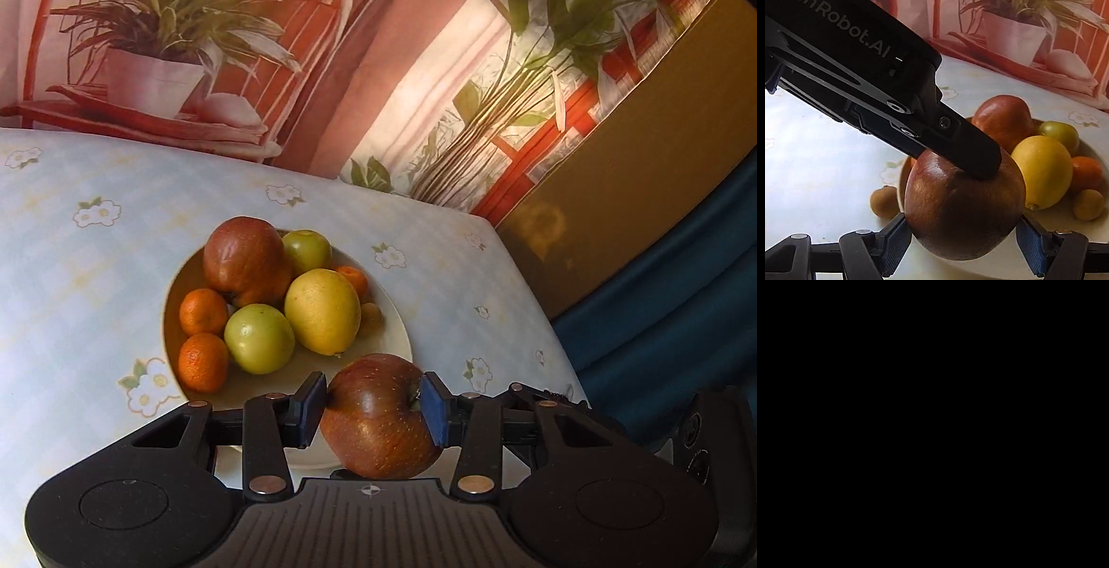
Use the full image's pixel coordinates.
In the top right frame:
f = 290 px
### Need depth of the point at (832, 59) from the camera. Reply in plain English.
That's 6.9 cm.

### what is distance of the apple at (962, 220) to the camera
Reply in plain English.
Maybe 10.9 cm.

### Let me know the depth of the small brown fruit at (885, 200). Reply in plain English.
Roughly 23.7 cm.

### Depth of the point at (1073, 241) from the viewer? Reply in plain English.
8.3 cm.

